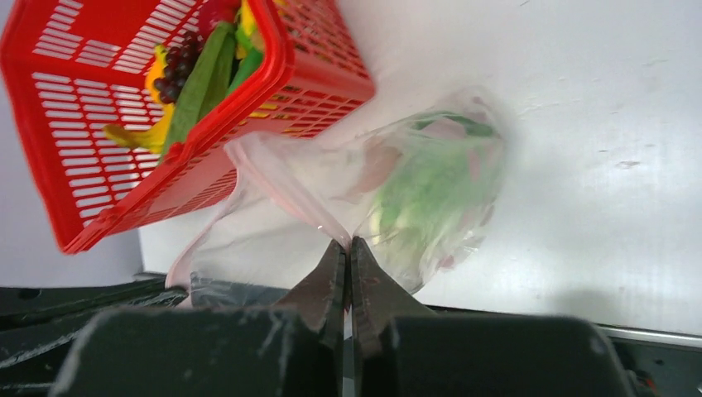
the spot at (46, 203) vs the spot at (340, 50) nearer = the spot at (340, 50)
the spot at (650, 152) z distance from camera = 338 millimeters
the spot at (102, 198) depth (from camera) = 533 millimeters
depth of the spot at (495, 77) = 400 millimeters
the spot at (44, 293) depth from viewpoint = 208 millimeters
